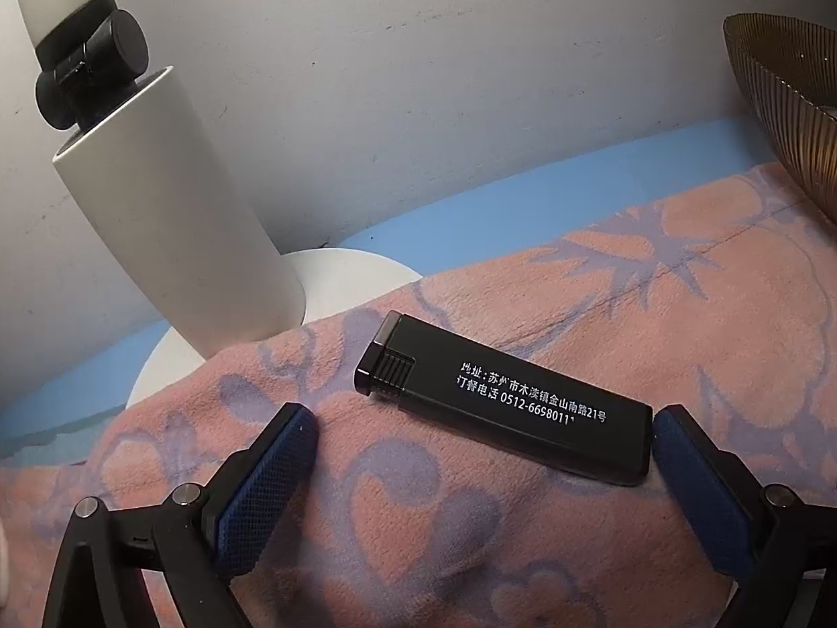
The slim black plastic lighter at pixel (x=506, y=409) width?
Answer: I'd put it at 2.2 cm.
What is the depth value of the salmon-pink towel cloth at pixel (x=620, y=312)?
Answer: 11.8 cm, roughly.
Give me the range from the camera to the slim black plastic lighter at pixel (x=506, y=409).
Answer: I'd estimate 9.1 cm.
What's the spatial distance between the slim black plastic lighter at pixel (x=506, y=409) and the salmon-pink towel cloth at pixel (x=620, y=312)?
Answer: They're about 5.0 cm apart.
